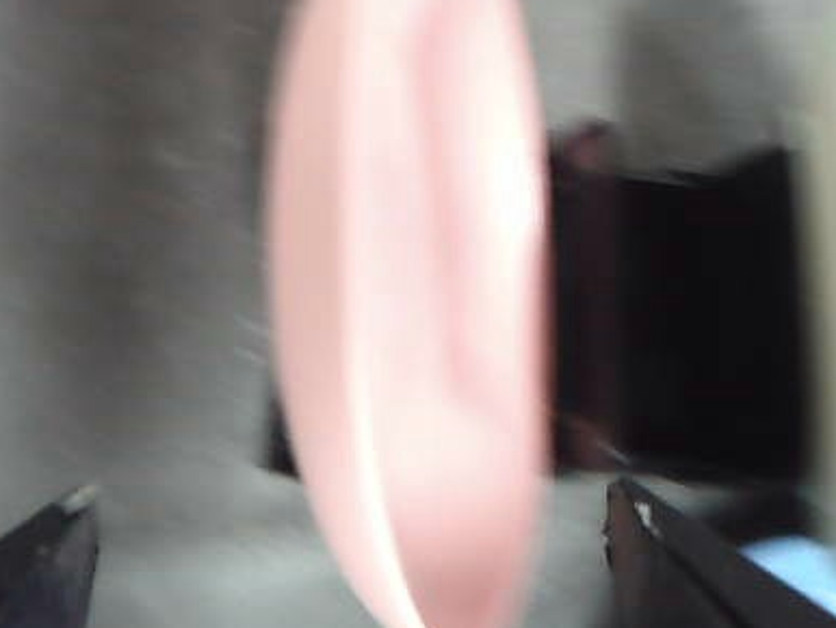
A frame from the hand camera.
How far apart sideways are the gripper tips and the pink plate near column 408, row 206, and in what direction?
Right 1.5 cm

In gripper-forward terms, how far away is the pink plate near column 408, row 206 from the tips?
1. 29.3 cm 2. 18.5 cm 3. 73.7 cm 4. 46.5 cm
2.

